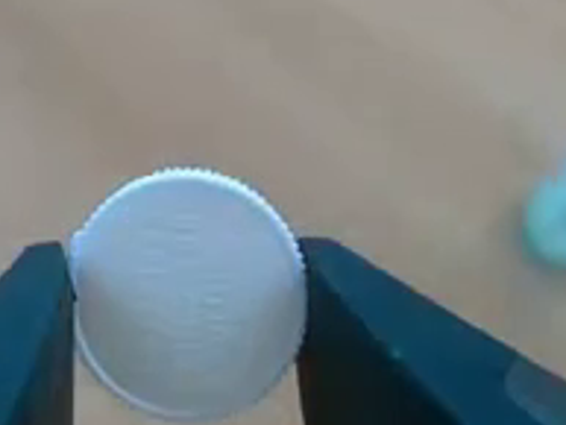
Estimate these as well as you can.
Operator: need distance the spot at pixel (x=192, y=244) to the white cap at (x=186, y=359)
Measure in centimetres. Digits only.
Robot: 1
Operator: Distance of the white cap at (x=186, y=359) from the lens, in centimetres? Digits only.
Robot: 10
Operator: please estimate depth for the spot at pixel (x=453, y=326)
Measure in centimetres. Digits only.
Robot: 9
Operator: Is the distance from the camera to the spot at pixel (x=558, y=341) smaller than the distance from the camera to the spot at pixel (x=192, y=244)?
Robot: No.
Operator: What is the depth value of the spot at pixel (x=162, y=86), in centimetres? Digits only.
Robot: 26
Operator: ok so the spot at pixel (x=520, y=382) and the spot at pixel (x=115, y=71), which one is further away from the camera in this shot
Robot: spot at pixel (x=115, y=71)
